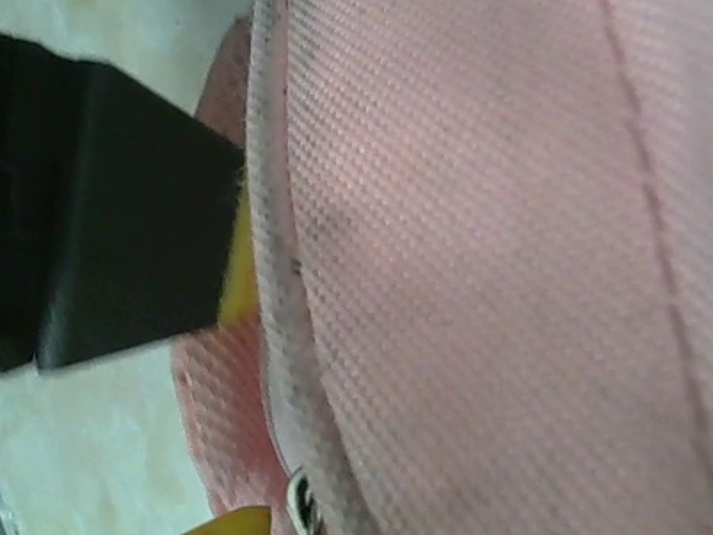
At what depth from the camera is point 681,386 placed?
0.065m

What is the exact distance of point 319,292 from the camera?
7.3cm

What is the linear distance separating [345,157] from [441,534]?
0.041 m

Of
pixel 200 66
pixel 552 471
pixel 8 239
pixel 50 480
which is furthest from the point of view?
pixel 50 480

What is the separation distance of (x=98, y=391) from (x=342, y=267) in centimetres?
21.9

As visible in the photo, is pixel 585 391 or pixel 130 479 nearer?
pixel 585 391

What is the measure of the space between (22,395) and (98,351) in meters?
0.203

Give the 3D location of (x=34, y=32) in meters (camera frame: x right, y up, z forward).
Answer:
(-0.147, 0.107, 0.306)

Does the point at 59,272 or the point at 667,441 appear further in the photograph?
the point at 59,272

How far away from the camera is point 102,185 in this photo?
0.118m

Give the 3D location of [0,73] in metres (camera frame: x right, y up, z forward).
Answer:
(-0.058, 0.032, 0.108)

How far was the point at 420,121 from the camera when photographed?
0.080 m

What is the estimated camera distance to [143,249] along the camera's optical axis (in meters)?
0.125

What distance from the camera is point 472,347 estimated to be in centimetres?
6.9

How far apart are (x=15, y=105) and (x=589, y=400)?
9.7 centimetres

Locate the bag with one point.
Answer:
[557,207]

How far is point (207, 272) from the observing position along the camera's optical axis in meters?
0.134

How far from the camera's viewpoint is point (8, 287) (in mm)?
118
